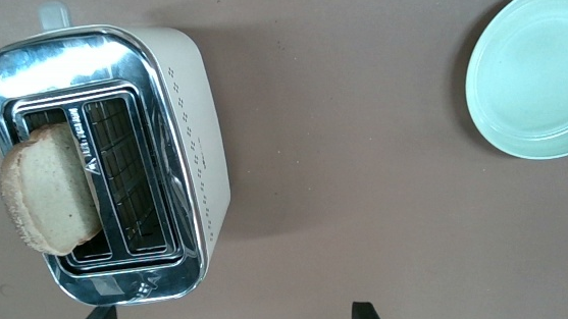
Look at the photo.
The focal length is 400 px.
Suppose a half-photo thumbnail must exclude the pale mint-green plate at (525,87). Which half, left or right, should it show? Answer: Left
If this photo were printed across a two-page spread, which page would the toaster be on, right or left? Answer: Left
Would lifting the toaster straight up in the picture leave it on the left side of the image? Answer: Yes
